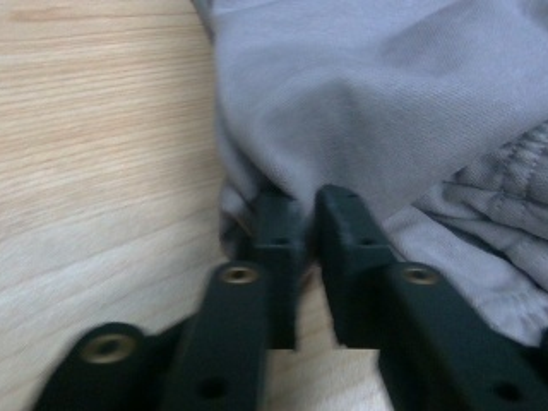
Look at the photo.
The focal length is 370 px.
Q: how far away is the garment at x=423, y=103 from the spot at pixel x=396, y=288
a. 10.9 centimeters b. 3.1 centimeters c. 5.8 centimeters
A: c
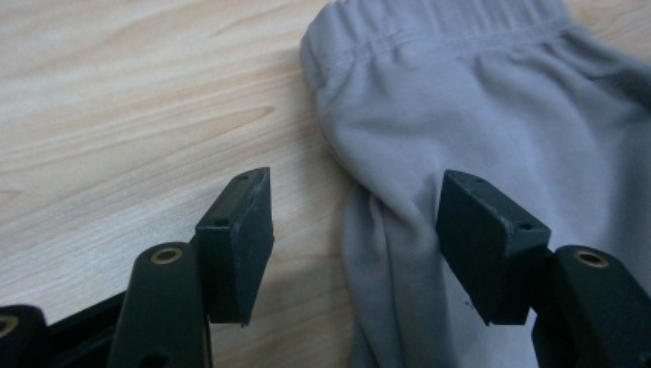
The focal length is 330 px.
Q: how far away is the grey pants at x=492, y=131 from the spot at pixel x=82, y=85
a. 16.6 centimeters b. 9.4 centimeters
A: a
